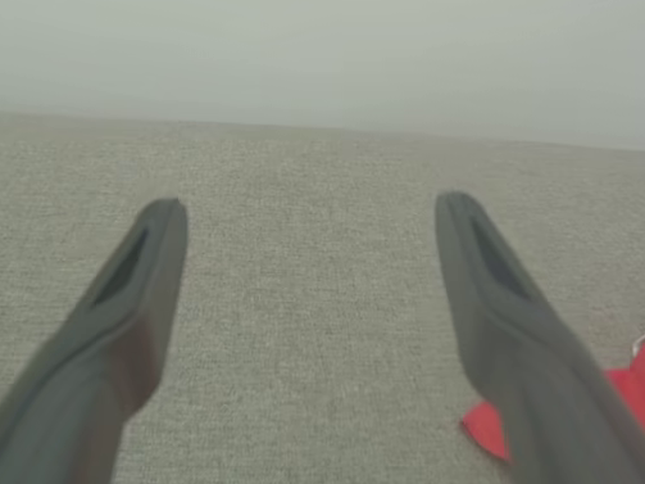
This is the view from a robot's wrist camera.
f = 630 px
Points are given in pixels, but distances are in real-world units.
how far apart the spot at pixel column 498, row 202 and the spot at pixel column 603, row 182
About 4 inches.
Distance of the spot at pixel column 127, row 203 relative to the spot at pixel column 250, row 105?
About 12 inches.
Answer this for the image: the spot at pixel column 127, row 203 closer to the camera than the spot at pixel column 90, row 50? Yes or no?
Yes.
Which sits in front relative to the camera, the spot at pixel column 214, row 369 or the spot at pixel column 498, row 202?
The spot at pixel column 214, row 369.
Tell me the distance from the camera to the spot at pixel column 32, row 290.
About 11 inches.
Taking the spot at pixel column 603, row 182 as the reference, how far behind it is the spot at pixel column 250, row 105 in depth?
About 8 inches.
